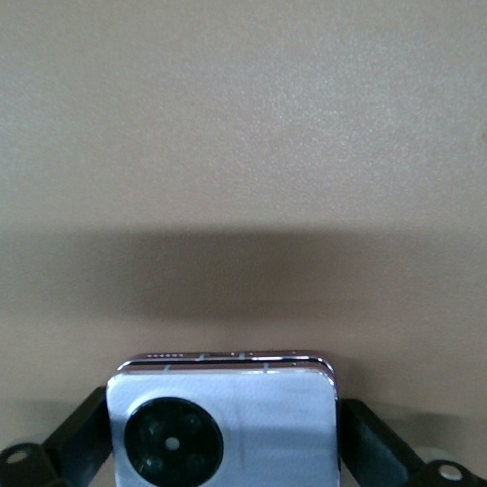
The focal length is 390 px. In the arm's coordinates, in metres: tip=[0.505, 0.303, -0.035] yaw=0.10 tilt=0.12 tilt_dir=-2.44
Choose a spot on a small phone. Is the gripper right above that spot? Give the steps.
Small phone: pixel (233, 418)
Going straight down, the gripper lands at: (234, 396)
Offset right in the picture ≈ 0.006 m
Offset up in the picture ≈ 0.013 m (measured parallel to the ground, though from here the point appears below the landing spot)
Picture right, in the arm's axes = (cos(yaw), sin(yaw)) = (cos(0.10), sin(0.10)) = (0.995, 0.100)
Picture up, in the arm's axes = (-sin(yaw), cos(yaw)) = (-0.100, 0.995)
Move = offset right × picture right + offset up × picture up = 0.006 × (0.995, 0.100) + 0.013 × (-0.100, 0.995) = (0.005, 0.014) m
New position = tip + move = (0.505, 0.303) + (0.005, 0.014) = (0.510, 0.317) m
Length of the move = √(0.005² + 0.014²) = 0.015 m
Lined up (within 0.02 m)? 0.015 < 0.02, so yes
